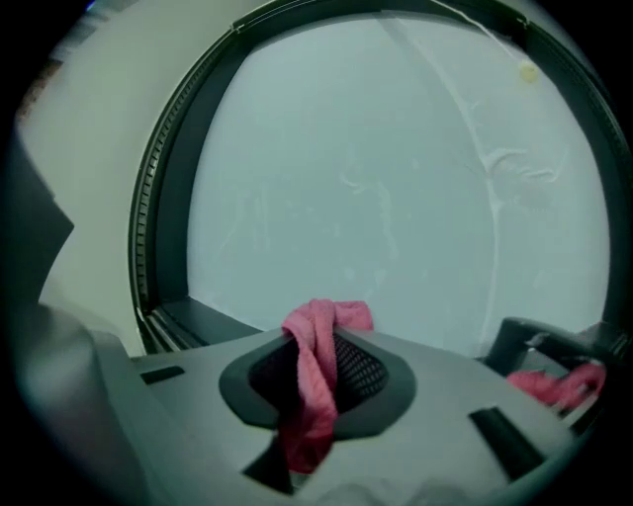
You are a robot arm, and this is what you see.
How far from the camera would you say the point at x=398, y=156 is (millimeters)? Format: JSON
Answer: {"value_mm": 107}
How far from the camera would you say the point at x=335, y=204 is (millimeters)? Format: JSON
Answer: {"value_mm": 126}
How far from the camera would you say the point at x=348, y=320 is (millimeters)? Format: JSON
Answer: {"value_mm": 109}
